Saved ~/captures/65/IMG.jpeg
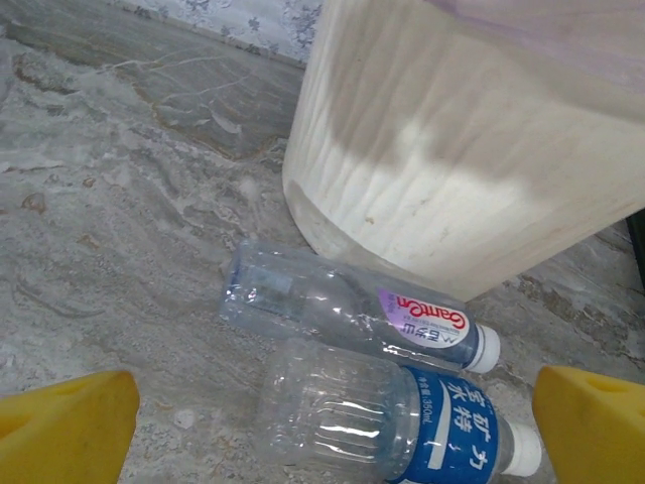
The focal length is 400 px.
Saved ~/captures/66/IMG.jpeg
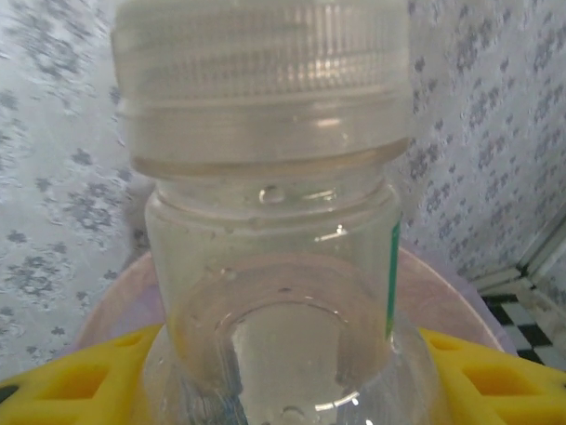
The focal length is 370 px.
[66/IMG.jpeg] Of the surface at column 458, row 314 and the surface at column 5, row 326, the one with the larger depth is the surface at column 5, row 326.
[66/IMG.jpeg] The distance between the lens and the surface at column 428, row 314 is 0.288m.
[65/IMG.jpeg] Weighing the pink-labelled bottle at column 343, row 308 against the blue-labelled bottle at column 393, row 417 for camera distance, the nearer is the blue-labelled bottle.
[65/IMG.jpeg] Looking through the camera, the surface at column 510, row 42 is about 0.131m away.
